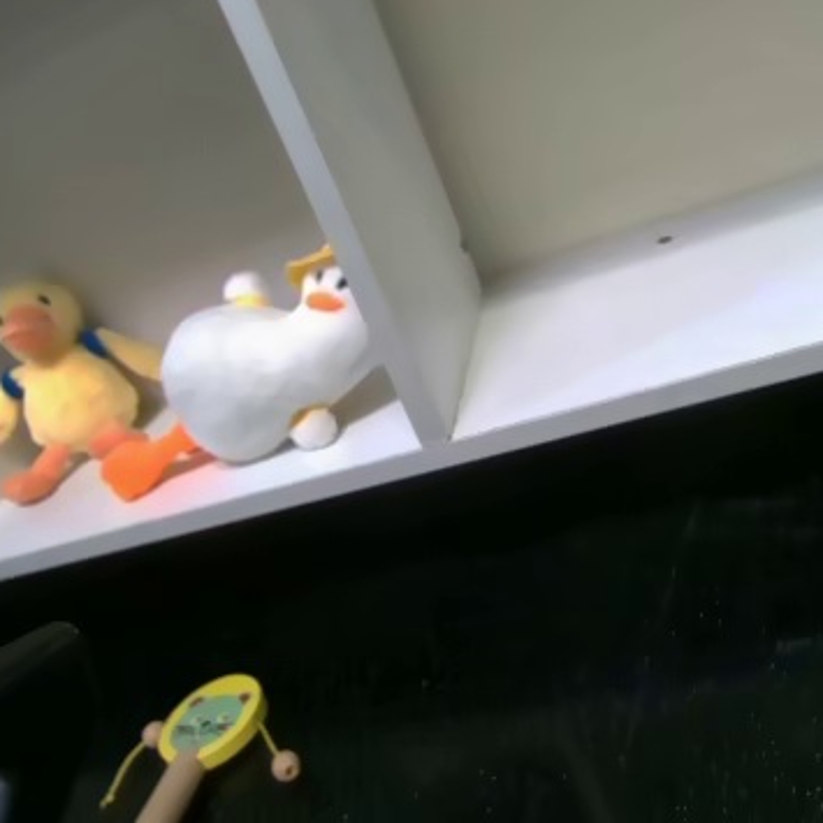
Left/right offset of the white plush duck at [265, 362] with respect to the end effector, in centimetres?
Left by 9.0 cm
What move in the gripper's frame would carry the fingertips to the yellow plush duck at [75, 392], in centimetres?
Left by 23.0 cm / down by 12.7 cm / forward by 32.1 cm
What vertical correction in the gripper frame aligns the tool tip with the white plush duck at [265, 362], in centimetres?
Down by 6.9 cm
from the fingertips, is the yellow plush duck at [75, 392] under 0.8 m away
Yes
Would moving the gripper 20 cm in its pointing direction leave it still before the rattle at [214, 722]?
No
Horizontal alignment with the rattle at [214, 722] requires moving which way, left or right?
Left
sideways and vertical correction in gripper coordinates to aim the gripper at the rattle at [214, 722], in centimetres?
Left by 11.2 cm / down by 21.1 cm
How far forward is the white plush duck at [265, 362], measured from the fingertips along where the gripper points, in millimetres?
237 mm
